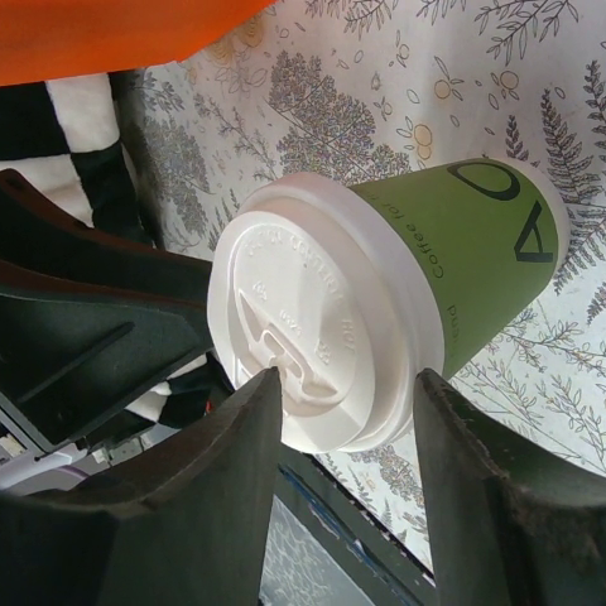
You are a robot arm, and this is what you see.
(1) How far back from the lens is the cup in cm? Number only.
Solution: 14.4
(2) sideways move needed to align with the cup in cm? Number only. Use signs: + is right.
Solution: 0.8
